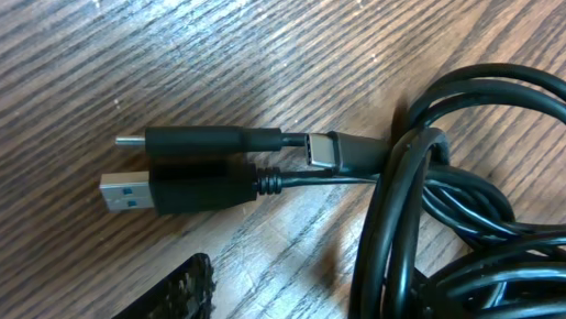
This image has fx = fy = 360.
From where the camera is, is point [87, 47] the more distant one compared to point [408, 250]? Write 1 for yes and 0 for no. 1
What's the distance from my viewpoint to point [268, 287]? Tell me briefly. About 5 inches from the camera.
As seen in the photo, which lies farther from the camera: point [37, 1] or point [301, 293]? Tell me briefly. That would be point [301, 293].
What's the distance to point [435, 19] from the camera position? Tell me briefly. 5 inches.
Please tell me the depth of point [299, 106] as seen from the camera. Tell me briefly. About 5 inches from the camera.
